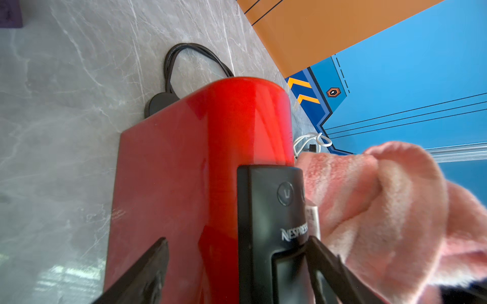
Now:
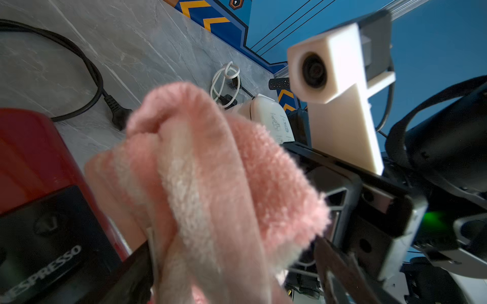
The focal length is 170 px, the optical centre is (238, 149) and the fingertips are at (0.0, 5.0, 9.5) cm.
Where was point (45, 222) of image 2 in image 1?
[284, 191]
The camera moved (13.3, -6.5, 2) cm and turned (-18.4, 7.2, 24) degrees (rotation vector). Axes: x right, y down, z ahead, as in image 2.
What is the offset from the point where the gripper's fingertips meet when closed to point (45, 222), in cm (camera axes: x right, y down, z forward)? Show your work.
Match in image 1: (284, 191)
Lens distortion: small
Corrected for the turn = (284, 191) rotated by (18.4, -7.2, -24) degrees = (263, 120)
Disparity in x = 263 - 45 = 218 px
Pixels from centre = 263 - 238 = 25 px
Depth = (focal length * move right - pixels from centre * move ahead) / disparity = (170 * 13.3 - 25 * 2) / 218 = (2261 - 50) / 218 = 2211 / 218 = 10.1 cm
Right of the camera ~ -11.5 cm
Down from the camera ~ 4.1 cm
From the fingertips = (right, down, depth) - fingertips = (-11.5, 4.1, 10.1) - (0.0, 5.0, 9.5) = (-11.5, -0.9, 0.6) cm
If I closed now, would that point be between the fingertips? no
